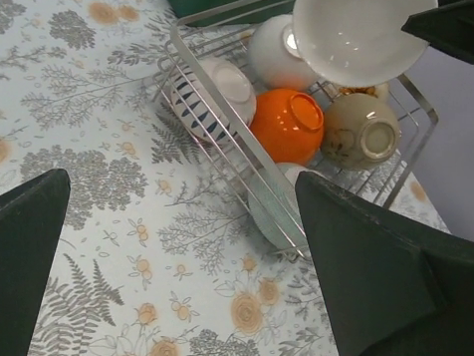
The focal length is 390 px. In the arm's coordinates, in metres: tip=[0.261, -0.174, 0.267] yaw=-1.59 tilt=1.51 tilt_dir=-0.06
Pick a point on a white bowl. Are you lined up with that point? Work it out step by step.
White bowl: at (355, 4)
Where the gripper would land if lowered straight down: (34, 302)
Offset right in the picture ≈ 0.181 m
Offset up in the picture ≈ 0.231 m
Picture right, in the arm's axes = (cos(yaw), sin(yaw)) = (cos(-1.59), sin(-1.59)) = (-0.019, -1.000)
Picture up, in the arm's axes = (-sin(yaw), cos(yaw)) = (1.000, -0.019)
Move = offset right × picture right + offset up × picture up = 0.181 × (-0.019, -1.000) + 0.231 × (1.000, -0.019) = (0.228, -0.185) m
Goal = tip + move = (0.261, -0.174) + (0.228, -0.185) = (0.489, -0.359) m
Length of the move = √(0.228² + (-0.185)²) = 0.294 m
Lined up (within 0.02 m)? 0.294 ≥ 0.02, so no
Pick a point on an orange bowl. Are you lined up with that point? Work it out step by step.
Orange bowl: at (287, 126)
Where the gripper would land if lowered straight down: (34, 302)
Offset right in the picture ≈ 0.243 m
Offset up in the picture ≈ 0.219 m
Picture right, in the arm's axes = (cos(yaw), sin(yaw)) = (cos(-1.59), sin(-1.59)) = (-0.019, -1.000)
Picture up, in the arm's axes = (-sin(yaw), cos(yaw)) = (1.000, -0.019)
Move = offset right × picture right + offset up × picture up = 0.243 × (-0.019, -1.000) + 0.219 × (1.000, -0.019) = (0.214, -0.247) m
Goal = tip + move = (0.261, -0.174) + (0.214, -0.247) = (0.475, -0.421) m
Length of the move = √(0.214² + (-0.247)²) = 0.327 m
Lined up (within 0.02 m)? 0.327 ≥ 0.02, so no
